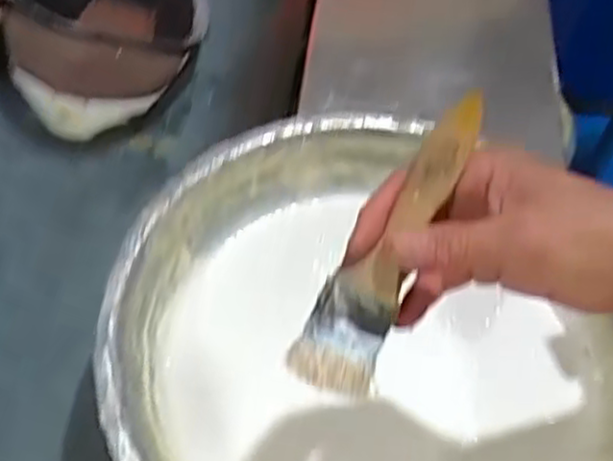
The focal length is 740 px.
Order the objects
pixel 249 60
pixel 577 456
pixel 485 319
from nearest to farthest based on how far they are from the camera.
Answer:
pixel 577 456
pixel 485 319
pixel 249 60

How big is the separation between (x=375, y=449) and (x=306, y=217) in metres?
0.17

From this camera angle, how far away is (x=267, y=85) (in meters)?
1.02

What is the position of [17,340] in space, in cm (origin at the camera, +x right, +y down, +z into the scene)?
(-22.0, 8.3, 55.7)

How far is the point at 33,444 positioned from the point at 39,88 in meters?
0.30

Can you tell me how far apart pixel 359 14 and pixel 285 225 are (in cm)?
73.8

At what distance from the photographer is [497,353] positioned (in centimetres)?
50.7

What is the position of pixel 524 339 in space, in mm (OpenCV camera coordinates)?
(147, 73, 502)

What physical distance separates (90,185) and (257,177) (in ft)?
0.61

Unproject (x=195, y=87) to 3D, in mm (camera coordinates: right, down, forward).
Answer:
(-109, -141, 720)

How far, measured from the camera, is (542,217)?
11.98 inches

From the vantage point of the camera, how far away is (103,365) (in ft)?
1.38

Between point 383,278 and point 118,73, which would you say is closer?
point 383,278

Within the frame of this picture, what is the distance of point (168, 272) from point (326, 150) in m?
0.14

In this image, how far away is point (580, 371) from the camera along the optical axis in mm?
492

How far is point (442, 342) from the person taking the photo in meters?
0.50

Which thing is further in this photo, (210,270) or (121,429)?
(210,270)

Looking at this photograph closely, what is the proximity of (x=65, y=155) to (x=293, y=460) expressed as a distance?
1.155 ft

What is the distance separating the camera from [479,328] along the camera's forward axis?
49.9 cm

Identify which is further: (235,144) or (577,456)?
(235,144)

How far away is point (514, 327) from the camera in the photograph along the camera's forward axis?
1.634 feet

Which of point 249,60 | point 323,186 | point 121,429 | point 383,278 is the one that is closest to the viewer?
point 383,278

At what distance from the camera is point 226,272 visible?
1.697 ft
